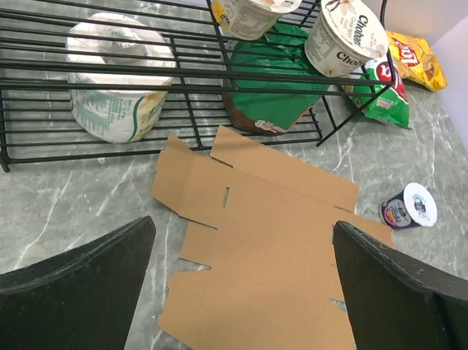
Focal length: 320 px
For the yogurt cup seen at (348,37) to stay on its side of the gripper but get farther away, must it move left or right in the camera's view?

Right

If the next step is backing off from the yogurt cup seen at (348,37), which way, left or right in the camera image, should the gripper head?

Left

